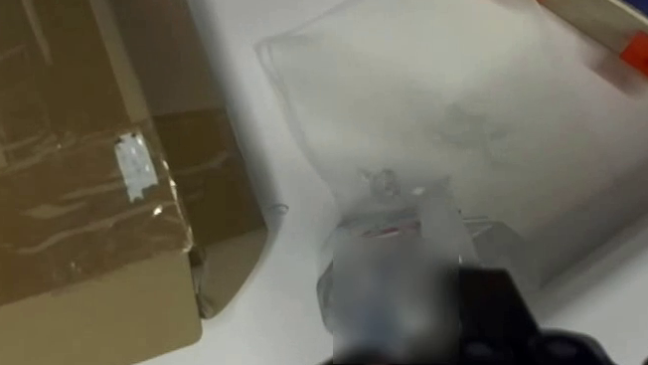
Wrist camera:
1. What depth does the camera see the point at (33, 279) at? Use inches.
Around 11.2 inches
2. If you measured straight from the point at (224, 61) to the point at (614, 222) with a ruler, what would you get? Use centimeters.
Around 19.7 centimeters
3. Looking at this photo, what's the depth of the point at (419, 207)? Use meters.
Around 0.342 meters
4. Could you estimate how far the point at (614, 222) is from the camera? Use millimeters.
Around 339 millimeters
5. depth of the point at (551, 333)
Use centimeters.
Around 13.0 centimeters
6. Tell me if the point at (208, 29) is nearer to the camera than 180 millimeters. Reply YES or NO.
NO
